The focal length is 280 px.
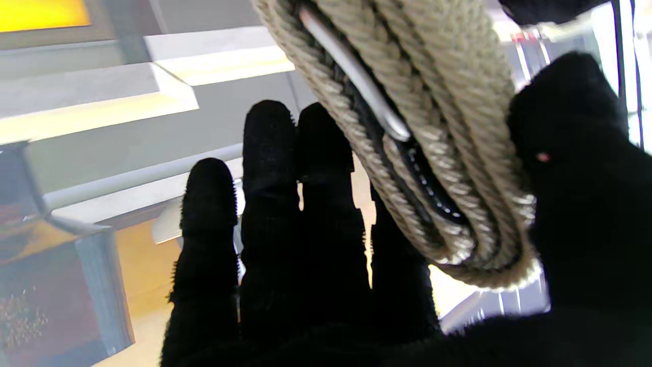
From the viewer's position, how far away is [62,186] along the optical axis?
0.974 feet

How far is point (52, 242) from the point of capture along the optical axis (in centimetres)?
29.1

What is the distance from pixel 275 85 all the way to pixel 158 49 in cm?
15.2

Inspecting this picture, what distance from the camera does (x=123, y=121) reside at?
324 mm

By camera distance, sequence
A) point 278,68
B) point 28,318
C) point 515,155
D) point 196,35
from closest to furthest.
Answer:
point 515,155
point 28,318
point 196,35
point 278,68

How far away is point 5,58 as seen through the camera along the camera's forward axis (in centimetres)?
28.2

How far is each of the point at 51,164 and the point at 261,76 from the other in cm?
26.4

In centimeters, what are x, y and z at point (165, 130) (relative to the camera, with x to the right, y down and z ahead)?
(-19.8, -6.6, 34.4)

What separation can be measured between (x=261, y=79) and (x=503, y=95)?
382 mm

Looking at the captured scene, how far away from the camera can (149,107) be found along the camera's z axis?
0.337 m

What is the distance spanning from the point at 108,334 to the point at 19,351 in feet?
0.251

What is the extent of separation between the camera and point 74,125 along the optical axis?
0.997ft

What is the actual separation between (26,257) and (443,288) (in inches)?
23.98

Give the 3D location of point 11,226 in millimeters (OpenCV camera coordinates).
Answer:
(-321, 44, 278)

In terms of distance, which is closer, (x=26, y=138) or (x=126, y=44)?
(x=26, y=138)

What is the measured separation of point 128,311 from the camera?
31.7 centimetres

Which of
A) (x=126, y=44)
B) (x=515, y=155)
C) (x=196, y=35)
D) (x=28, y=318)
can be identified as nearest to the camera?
(x=515, y=155)

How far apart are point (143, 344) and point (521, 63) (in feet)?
3.076

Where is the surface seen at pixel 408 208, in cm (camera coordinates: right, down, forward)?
(2.8, 0.8, 9.3)

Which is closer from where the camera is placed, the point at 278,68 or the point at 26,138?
the point at 26,138

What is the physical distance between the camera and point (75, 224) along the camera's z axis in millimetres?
300

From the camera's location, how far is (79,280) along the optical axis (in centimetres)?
29.9

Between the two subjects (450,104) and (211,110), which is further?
(211,110)
